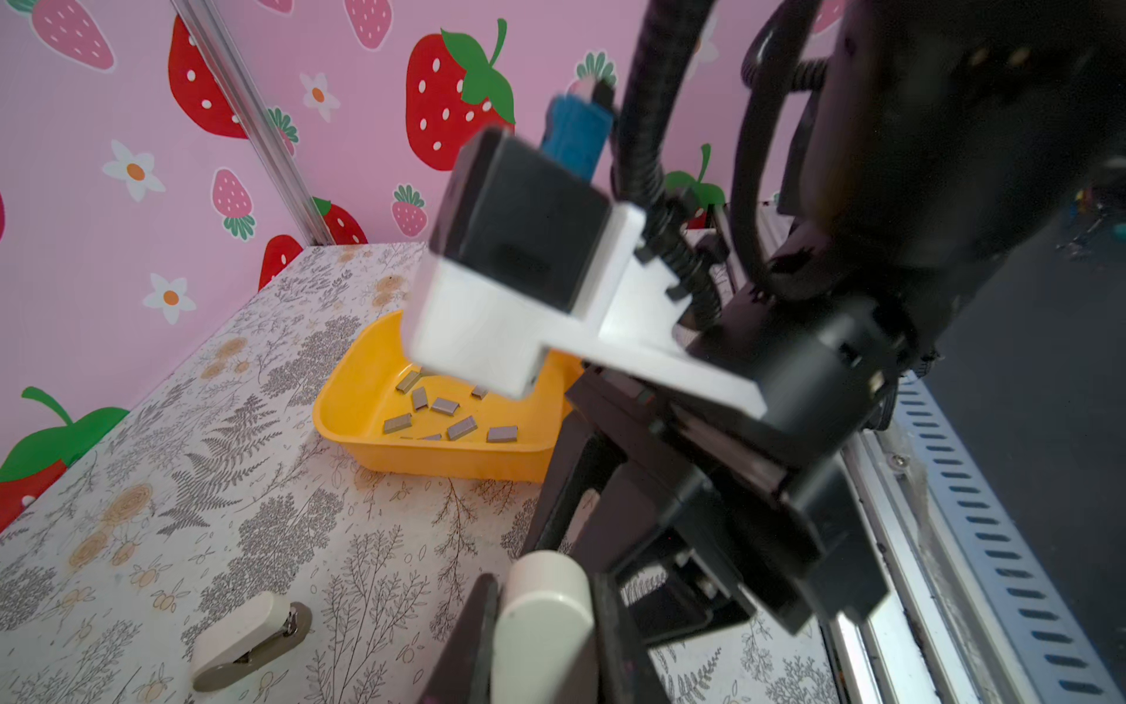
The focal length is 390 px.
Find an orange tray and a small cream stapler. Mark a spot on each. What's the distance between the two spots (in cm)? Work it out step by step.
Orange tray: at (358, 402), depth ≈ 38.8 cm
Small cream stapler: at (264, 629), depth ≈ 25.4 cm
Gap across the image ≈ 12.7 cm
Depth gap = 38.8 − 25.4 = 13.4 cm
Total distance = √(gap across the image² + depth gap²) = √(12.7² + 13.4²) = 18.5 cm
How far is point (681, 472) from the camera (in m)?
0.104
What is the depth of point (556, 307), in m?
0.082
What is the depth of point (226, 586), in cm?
31.2
